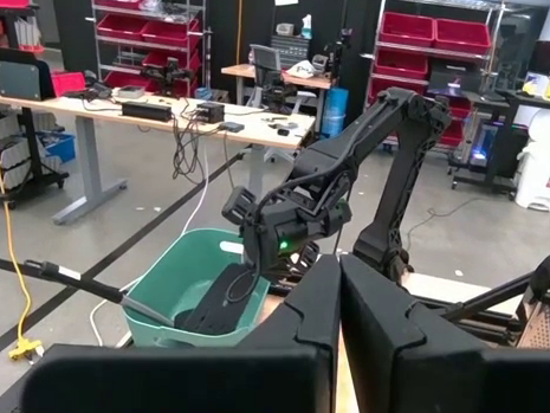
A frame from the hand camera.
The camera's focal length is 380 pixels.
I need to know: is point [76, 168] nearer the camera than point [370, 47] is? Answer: Yes.
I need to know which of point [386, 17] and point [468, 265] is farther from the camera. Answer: Point [386, 17].
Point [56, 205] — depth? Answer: 2.83 m.
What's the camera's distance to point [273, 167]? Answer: 3.77 m.
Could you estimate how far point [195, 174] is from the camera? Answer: 3.52 m.
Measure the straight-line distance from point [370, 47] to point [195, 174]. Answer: 2.39 m.
